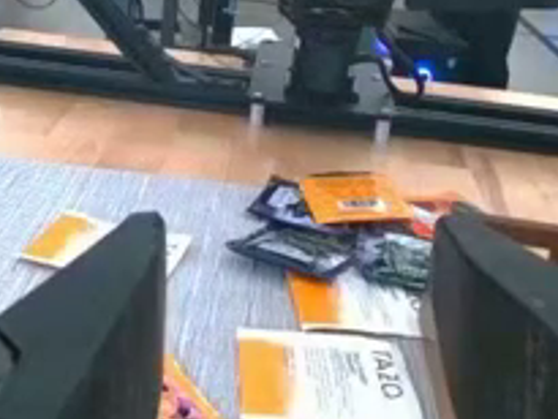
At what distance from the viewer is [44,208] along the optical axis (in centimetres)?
54.2

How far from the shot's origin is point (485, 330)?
9.3 centimetres

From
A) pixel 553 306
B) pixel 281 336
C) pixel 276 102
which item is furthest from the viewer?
pixel 276 102

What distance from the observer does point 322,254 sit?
0.528 meters

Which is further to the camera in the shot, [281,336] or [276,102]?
[276,102]

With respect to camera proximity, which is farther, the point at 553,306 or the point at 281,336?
the point at 281,336

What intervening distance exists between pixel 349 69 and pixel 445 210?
0.186 m

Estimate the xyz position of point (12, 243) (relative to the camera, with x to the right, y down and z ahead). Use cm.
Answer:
(-15.1, 1.9, 49.5)

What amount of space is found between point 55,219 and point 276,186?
15.8 cm

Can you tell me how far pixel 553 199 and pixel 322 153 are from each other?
174mm

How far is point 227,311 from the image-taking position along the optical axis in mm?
461

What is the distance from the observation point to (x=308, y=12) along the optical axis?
71.2 cm

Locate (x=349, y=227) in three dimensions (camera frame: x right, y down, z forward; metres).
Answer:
(0.043, 0.010, 0.571)

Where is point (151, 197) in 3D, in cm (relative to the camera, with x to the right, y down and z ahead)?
(-8.4, -0.9, 57.6)

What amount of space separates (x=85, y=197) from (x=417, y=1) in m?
0.248

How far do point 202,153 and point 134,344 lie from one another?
22.81 inches

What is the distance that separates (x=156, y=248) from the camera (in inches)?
3.93

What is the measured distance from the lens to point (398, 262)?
1.762ft

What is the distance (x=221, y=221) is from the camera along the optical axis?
560 mm

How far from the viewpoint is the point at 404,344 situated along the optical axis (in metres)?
0.460

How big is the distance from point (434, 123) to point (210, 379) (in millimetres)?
422

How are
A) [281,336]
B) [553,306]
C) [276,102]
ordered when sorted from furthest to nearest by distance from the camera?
[276,102] > [281,336] > [553,306]
